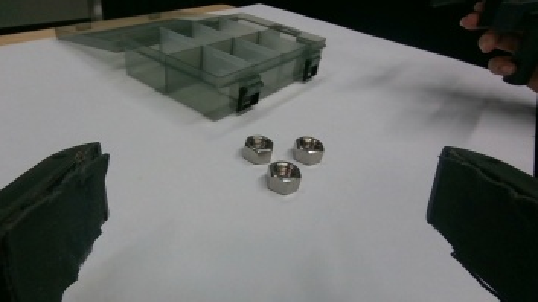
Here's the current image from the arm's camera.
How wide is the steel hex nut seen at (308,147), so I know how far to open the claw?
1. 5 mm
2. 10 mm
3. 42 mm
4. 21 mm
4.
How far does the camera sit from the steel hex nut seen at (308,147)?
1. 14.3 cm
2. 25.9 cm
2.
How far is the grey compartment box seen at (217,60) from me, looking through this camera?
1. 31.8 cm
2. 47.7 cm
1.
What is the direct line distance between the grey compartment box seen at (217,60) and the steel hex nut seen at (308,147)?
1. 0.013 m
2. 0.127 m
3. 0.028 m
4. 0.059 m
2.
